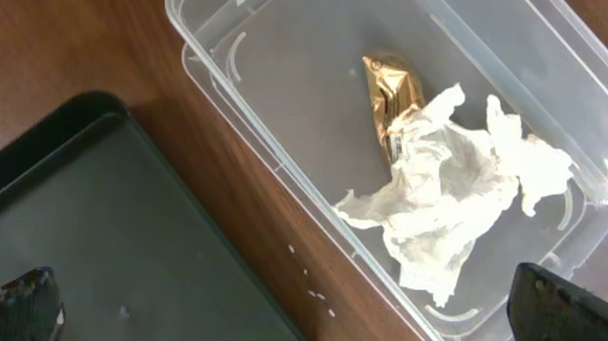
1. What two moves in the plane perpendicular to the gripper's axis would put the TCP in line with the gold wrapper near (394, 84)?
Right: 0.075m, down: 0.046m.
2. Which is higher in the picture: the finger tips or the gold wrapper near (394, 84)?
The gold wrapper near (394, 84).
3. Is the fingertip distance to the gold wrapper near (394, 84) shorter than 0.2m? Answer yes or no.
No.
